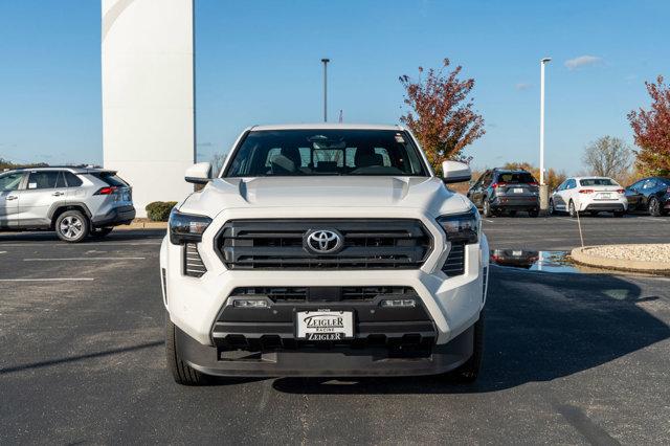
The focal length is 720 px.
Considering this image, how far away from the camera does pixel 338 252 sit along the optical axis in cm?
400

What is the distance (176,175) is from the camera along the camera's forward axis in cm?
2497

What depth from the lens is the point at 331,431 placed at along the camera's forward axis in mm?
3916

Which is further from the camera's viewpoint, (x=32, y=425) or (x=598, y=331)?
(x=598, y=331)

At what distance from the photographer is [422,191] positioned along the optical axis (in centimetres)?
446

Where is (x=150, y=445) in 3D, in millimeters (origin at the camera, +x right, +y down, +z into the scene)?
(-965, 1162, 3738)

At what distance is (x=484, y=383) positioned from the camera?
4.78 metres

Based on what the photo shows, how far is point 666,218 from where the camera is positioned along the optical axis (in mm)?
23812

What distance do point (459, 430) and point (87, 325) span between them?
427cm

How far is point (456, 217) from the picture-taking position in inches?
165

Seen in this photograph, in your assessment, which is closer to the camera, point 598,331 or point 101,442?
point 101,442

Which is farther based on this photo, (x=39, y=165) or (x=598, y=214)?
(x=598, y=214)

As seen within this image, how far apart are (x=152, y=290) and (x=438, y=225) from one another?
5.73m

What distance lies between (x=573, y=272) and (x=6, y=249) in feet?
37.0

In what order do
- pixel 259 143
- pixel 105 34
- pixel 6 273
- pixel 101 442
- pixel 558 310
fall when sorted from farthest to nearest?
pixel 105 34, pixel 6 273, pixel 558 310, pixel 259 143, pixel 101 442

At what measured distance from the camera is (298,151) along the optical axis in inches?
232

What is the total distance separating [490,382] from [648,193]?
23.2m

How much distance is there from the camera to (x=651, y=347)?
5.83 meters

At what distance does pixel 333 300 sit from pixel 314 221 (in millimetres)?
462

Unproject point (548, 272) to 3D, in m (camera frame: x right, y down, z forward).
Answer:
(3.08, 0.72, 10.34)

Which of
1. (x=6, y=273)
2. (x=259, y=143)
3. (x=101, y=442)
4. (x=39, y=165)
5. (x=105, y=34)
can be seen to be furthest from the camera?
(x=105, y=34)

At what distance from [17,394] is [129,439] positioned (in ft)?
4.20

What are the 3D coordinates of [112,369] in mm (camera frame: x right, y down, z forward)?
(-1640, 1076, 5273)
